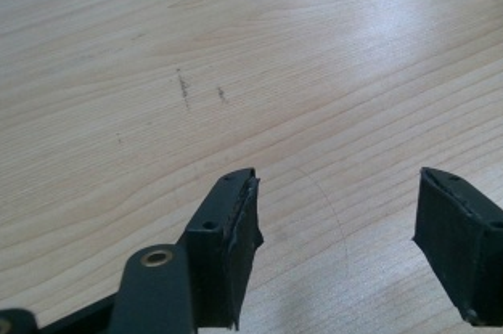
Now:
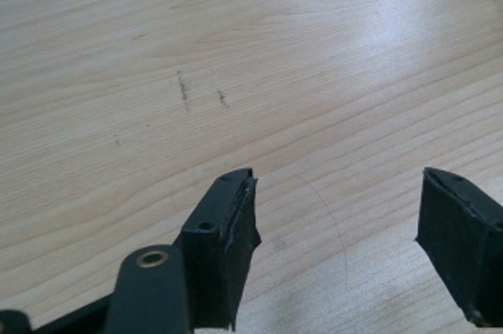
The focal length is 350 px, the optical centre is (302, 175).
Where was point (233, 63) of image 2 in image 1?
[232, 59]
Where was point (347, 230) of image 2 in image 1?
[347, 219]
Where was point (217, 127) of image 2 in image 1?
[217, 123]
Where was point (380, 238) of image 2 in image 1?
[379, 226]
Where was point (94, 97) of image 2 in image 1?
[96, 96]
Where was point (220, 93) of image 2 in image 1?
[220, 89]
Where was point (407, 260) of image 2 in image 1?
[406, 248]
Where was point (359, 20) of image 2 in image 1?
[355, 12]
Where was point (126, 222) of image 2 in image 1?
[130, 217]
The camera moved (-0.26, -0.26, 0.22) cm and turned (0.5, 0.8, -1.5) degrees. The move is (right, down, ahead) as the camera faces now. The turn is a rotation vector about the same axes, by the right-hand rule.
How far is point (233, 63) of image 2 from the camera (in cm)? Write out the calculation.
Same point in image 1: (232, 59)
Lens distortion: small
With the camera's turn undone = (232, 59) rotated by (-0.5, -0.8, 1.5) degrees = (230, 60)
Shift in x = 230 - 233 = -3 px, too small to triangulate
Estimated depth ≈ 22.5 cm
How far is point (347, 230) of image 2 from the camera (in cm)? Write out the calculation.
Same point in image 1: (347, 219)
Lens distortion: small
With the camera's turn undone = (347, 219) rotated by (-0.5, -0.8, 1.5) degrees = (341, 223)
Shift in y = 223 - 230 = -7 px, too small to triangulate
Estimated depth ≈ 15.3 cm
